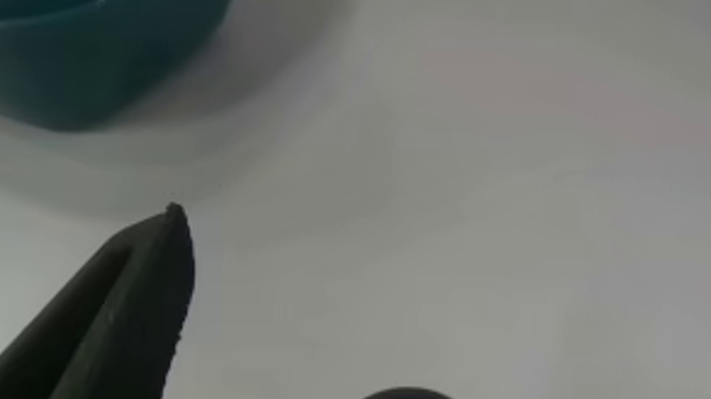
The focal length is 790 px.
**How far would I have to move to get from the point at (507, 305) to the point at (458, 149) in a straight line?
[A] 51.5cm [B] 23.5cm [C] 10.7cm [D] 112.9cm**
C

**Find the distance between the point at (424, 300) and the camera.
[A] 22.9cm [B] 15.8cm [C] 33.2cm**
C

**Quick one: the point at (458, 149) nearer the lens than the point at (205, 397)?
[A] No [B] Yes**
A

